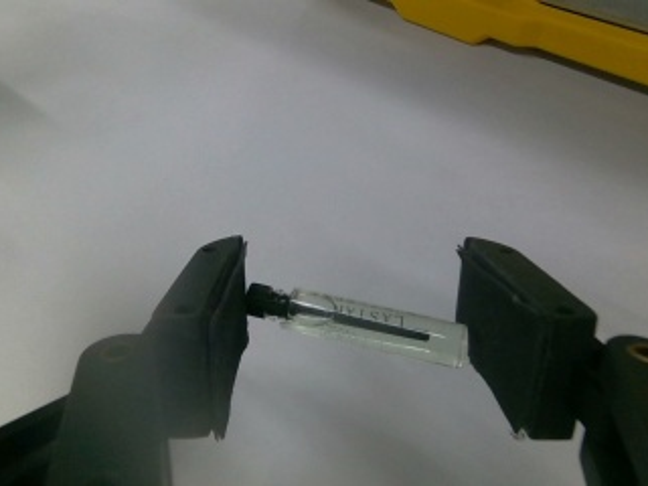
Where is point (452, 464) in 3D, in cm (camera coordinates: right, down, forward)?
(4.0, 6.9, 13.7)

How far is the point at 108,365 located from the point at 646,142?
0.737 feet

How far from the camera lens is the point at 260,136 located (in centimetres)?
22.5

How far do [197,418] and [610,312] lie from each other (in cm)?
14.8

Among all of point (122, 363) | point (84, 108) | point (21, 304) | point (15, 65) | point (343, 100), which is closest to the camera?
point (122, 363)

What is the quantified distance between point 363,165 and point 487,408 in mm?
115

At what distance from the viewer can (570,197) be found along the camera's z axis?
184 millimetres

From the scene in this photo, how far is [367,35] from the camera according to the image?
0.26 metres

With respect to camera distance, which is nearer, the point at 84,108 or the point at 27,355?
the point at 27,355

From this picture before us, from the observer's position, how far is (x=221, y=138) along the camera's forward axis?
0.23 m

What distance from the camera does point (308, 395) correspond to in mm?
154

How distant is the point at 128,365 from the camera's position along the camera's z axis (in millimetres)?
63

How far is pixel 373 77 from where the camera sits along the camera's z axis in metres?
0.24

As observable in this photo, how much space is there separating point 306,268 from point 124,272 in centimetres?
8.1

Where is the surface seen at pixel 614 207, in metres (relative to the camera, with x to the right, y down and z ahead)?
(0.116, -0.014, 0.178)

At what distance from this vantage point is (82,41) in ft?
0.97

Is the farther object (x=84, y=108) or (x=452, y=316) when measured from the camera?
(x=84, y=108)

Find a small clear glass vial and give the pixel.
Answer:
[371,327]
